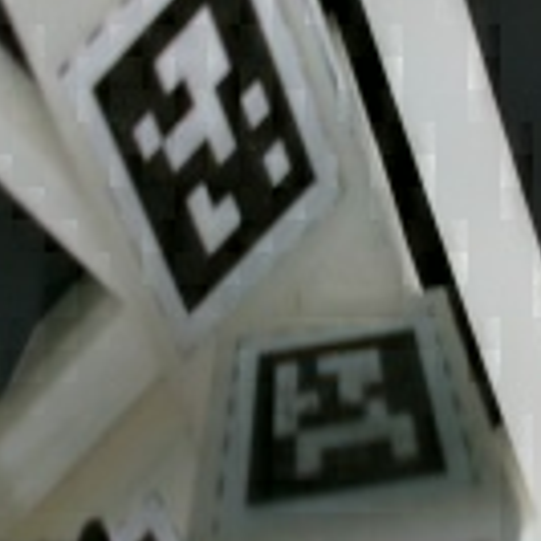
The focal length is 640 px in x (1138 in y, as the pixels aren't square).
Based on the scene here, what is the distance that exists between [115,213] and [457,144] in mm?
92

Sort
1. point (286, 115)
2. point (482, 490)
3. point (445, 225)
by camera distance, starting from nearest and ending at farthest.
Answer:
1. point (482, 490)
2. point (286, 115)
3. point (445, 225)

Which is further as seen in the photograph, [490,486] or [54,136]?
[54,136]

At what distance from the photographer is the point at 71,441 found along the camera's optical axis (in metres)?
0.101

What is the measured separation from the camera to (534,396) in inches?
6.46

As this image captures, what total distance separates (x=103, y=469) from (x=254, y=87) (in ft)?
0.132

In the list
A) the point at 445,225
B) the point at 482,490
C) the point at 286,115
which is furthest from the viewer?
the point at 445,225

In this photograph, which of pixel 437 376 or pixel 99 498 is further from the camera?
pixel 99 498

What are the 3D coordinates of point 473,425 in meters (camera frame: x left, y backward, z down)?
(-0.022, -0.068, 0.009)

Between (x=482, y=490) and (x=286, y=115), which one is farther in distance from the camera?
(x=286, y=115)

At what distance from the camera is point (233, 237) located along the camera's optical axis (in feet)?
0.283

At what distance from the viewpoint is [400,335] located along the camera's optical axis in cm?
8.1

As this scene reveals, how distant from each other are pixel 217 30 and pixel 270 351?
0.024 meters

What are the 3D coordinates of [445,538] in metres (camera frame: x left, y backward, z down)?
(-0.016, -0.059, 0.014)

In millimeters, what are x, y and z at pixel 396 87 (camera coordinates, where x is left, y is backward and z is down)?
(-30, -148, -24)

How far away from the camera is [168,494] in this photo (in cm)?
9.4

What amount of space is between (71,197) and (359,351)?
4.2 cm

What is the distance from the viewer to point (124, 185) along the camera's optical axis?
8.5 centimetres

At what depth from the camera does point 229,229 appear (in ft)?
0.283

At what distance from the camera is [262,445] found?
0.072m

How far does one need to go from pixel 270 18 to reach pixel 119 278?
0.104 feet

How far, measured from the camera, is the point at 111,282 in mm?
96

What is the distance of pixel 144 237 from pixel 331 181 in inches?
0.98
